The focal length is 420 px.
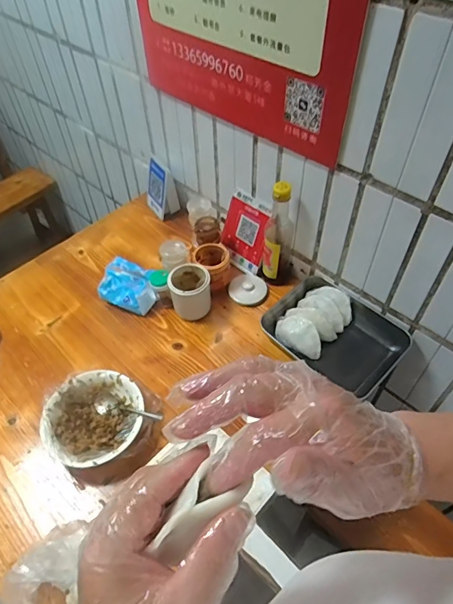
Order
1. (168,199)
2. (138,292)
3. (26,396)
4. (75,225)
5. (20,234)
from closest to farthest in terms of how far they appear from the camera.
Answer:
(26,396) → (138,292) → (168,199) → (75,225) → (20,234)

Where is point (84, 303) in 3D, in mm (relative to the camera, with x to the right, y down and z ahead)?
(-320, 2, 954)

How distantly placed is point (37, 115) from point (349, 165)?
4.153 feet

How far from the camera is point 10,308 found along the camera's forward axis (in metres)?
0.954

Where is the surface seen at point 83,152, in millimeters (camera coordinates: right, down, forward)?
(-479, -502, 1412)

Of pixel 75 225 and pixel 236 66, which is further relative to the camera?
pixel 75 225

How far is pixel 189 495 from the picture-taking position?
0.239 metres

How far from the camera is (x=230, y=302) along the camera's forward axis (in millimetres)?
931

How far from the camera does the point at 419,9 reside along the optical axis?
1.664 feet

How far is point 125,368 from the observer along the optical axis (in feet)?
2.772

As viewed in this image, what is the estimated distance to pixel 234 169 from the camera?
0.917 metres

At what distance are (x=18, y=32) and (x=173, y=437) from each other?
1416mm

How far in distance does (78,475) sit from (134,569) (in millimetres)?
563

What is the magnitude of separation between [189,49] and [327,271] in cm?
51.0

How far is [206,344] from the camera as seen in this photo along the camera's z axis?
0.878 metres

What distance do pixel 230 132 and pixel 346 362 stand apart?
0.527m

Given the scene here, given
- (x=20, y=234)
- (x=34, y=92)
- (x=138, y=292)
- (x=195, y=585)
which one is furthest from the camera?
(x=20, y=234)

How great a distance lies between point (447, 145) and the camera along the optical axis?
579 mm

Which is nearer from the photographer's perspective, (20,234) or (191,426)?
(191,426)

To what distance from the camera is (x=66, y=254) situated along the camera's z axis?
3.433 ft

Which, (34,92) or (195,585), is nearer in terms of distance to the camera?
(195,585)

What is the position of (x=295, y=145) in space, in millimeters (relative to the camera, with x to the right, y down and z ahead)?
(123, -279, 749)

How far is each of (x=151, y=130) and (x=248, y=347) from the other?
0.595m
